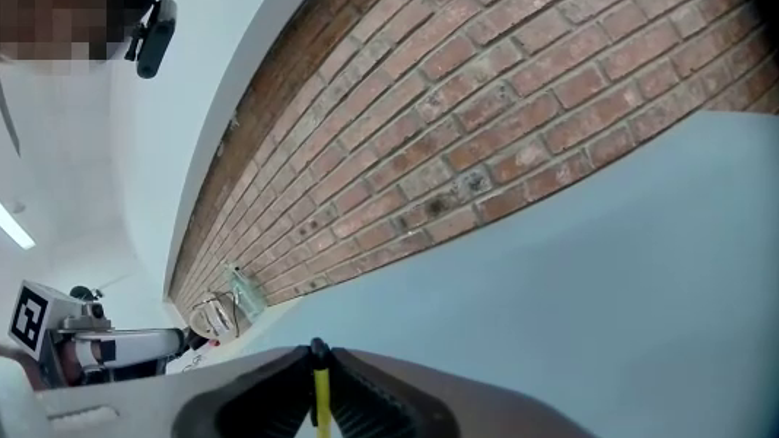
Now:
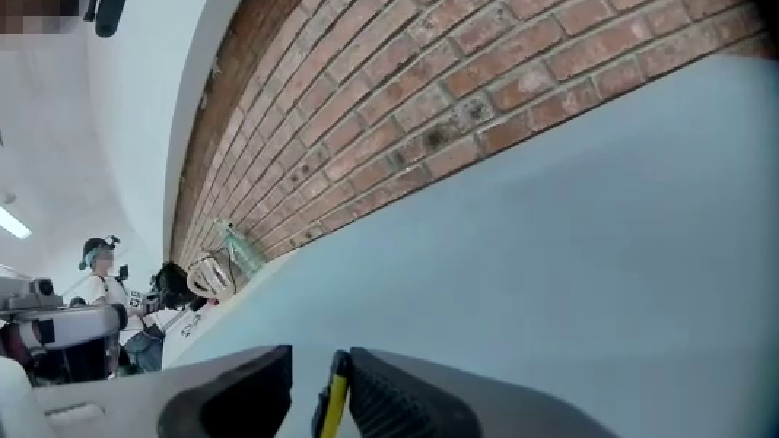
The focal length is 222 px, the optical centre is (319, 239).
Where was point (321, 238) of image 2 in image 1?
[326, 289]
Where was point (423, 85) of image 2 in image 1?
[427, 158]
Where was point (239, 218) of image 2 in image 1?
[245, 261]
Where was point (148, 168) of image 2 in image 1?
[159, 203]
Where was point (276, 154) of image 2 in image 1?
[287, 207]
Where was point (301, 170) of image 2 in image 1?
[309, 225]
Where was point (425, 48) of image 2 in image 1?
[430, 124]
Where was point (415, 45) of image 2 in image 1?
[421, 121]
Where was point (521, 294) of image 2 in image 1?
[501, 372]
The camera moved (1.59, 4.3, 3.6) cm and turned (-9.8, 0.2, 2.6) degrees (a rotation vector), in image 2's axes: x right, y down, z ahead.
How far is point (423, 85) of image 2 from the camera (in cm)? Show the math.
Match in image 1: (427, 158)
Lens distortion: too large to triangulate
Estimated depth ≈ 34.2 cm
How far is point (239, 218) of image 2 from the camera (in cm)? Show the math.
Match in image 1: (245, 261)
Lens distortion: small
With the camera's turn undone = (245, 261) rotated by (9.8, -0.2, -2.6) degrees = (245, 226)
Shift in y = 226 - 218 = 8 px, too small to triangulate
Estimated depth ≈ 98.4 cm
